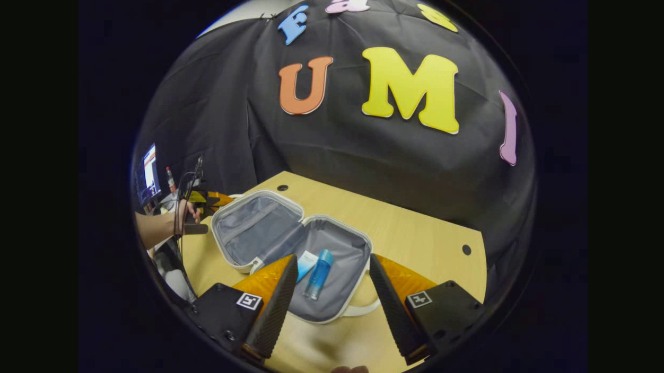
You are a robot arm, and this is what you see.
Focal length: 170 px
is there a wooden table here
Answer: Yep.
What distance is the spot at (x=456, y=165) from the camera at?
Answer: 511 millimeters.
